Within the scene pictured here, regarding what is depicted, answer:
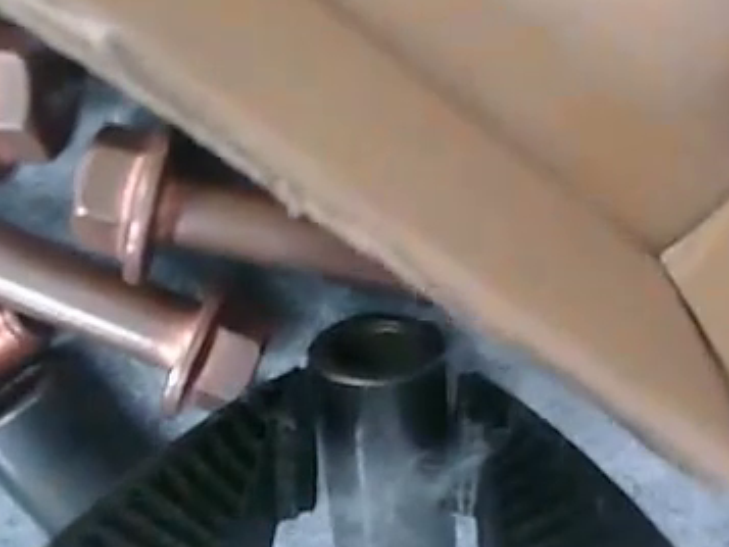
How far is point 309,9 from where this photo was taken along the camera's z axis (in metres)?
0.104

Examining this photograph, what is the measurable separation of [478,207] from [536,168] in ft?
0.080

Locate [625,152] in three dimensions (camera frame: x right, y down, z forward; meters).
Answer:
(0.033, -0.016, 0.116)

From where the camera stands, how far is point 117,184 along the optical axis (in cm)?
10.7

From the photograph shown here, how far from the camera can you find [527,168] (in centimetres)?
11.4

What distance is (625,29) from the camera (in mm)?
110

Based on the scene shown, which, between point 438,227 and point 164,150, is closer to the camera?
point 438,227

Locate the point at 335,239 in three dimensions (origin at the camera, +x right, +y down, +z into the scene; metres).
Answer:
(-0.004, -0.004, 0.114)

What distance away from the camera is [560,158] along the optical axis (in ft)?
0.382

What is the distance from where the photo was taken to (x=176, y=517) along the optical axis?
98 mm

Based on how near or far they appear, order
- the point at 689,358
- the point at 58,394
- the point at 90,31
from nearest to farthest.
1. the point at 90,31
2. the point at 689,358
3. the point at 58,394

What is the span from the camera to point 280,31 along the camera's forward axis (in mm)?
94

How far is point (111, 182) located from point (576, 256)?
0.053m

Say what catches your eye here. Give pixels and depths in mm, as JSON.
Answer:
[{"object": "cardboard box", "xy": [342, 154], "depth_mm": 82}, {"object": "black sleeve", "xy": [378, 460], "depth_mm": 111}]

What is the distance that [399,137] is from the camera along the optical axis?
94 millimetres

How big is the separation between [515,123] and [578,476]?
0.044 m

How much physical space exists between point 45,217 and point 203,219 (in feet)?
0.090

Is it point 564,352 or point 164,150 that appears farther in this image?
point 164,150
